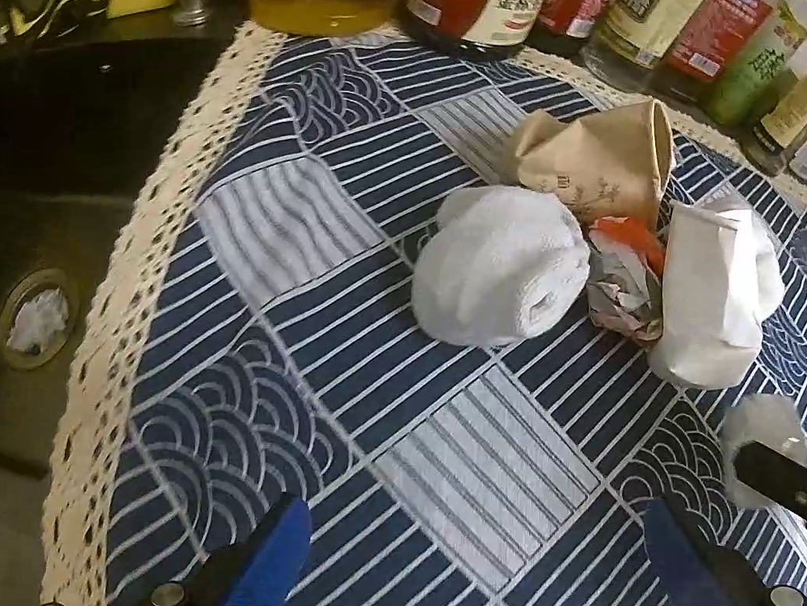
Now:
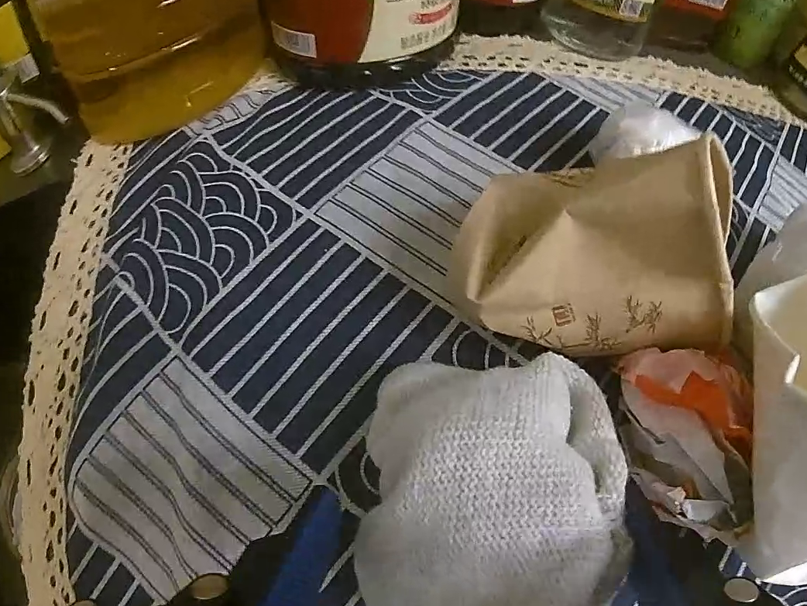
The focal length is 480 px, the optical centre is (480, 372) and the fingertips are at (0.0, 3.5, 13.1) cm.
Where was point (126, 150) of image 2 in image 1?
[282, 37]
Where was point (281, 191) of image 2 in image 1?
[395, 94]
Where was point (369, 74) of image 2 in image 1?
[464, 48]
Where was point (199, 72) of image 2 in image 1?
[346, 6]
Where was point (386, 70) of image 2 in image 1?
[475, 49]
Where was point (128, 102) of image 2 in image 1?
[294, 4]
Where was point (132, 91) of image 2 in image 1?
out of view
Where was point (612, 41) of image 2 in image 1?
[626, 79]
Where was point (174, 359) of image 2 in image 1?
[304, 156]
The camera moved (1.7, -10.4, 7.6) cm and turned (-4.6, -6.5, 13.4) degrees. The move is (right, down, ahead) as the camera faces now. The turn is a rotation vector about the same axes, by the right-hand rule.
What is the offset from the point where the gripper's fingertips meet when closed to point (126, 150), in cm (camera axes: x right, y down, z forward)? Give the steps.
Same point in image 1: (282, 37)
Lens distortion: too large to triangulate
Depth ~ 17.2 cm
Right of the camera ~ -17.8 cm
Down from the camera ~ -11.1 cm
From the fingertips = (right, down, depth) - fingertips = (-17.8, -11.1, 17.2) - (0.0, 3.5, 13.1) = (-17.8, -14.6, 4.1) cm
If I closed now, would that point be between the fingertips? no
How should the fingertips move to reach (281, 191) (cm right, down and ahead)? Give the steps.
Same point in image 1: (395, 94)
Lens distortion: too large to triangulate
Depth ~ 17.5 cm
Right of the camera ~ -8.2 cm
Down from the camera ~ -7.5 cm
From the fingertips = (right, down, depth) - fingertips = (-8.2, -7.5, 17.5) - (0.0, 3.5, 13.1) = (-8.2, -11.0, 4.4) cm
If I closed now, would that point be between the fingertips? no
